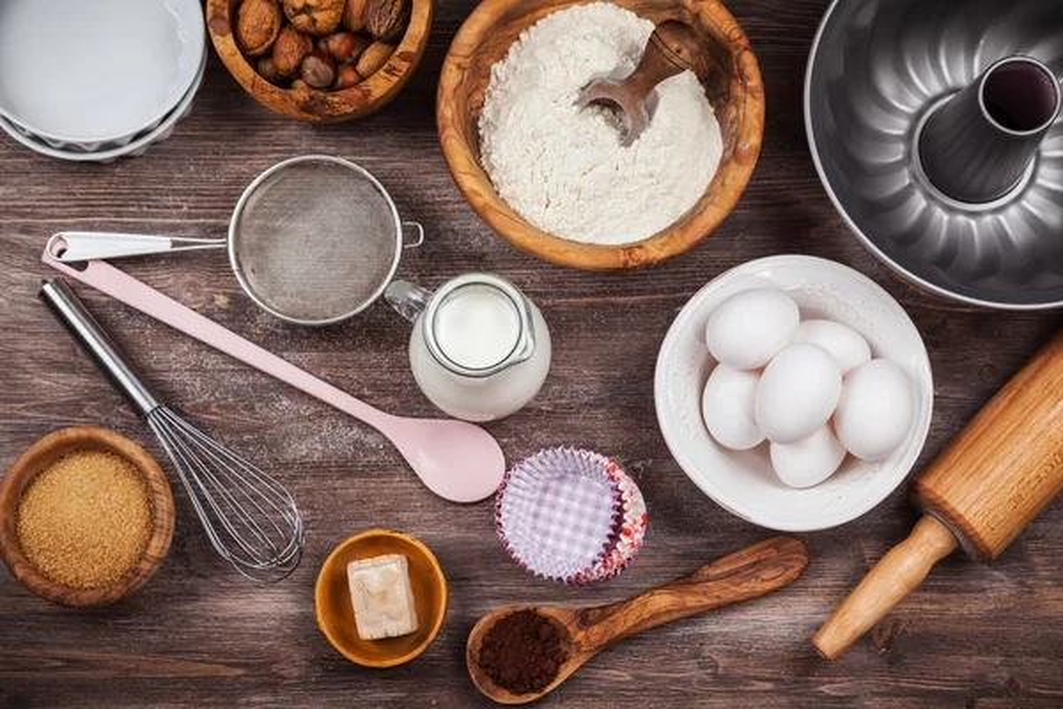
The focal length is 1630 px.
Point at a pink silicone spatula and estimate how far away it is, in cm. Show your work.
Location: (415, 438)
Endpoints: (46, 250), (500, 481)
Size in the image = √((500 - 46)² + (481 - 250)²) = 509 px
Real size ≈ 30.1 cm
Distance = focal length × real size / size in the image = 1630 × 30.1 / 509 = 96.4 cm
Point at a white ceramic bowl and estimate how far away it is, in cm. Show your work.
Location: (753, 465)
Endpoints: (732, 511), (849, 270)
Size in the image = √((849 - 732)² + (511 - 270)²) = 268 px
Real size ≈ 15.1 cm
Distance = focal length × real size / size in the image = 1630 × 15.1 / 268 = 91.8 cm
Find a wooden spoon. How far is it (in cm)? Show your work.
Location: (651, 608)
Endpoints: (470, 672), (806, 552)
Size in the image = √((806 - 470)² + (672 - 552)²) = 357 px
Real size ≈ 20.8 cm
Distance = focal length × real size / size in the image = 1630 × 20.8 / 357 = 95.0 cm
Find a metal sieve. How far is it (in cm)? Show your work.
Location: (291, 241)
Endpoints: (50, 249), (422, 238)
Size in the image = √((422 - 50)² + (249 - 238)²) = 372 px
Real size ≈ 22.0 cm
Distance = focal length × real size / size in the image = 1630 × 22.0 / 372 = 96.4 cm
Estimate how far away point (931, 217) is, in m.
0.952
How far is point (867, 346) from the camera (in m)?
0.919
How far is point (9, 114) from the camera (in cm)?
93.2
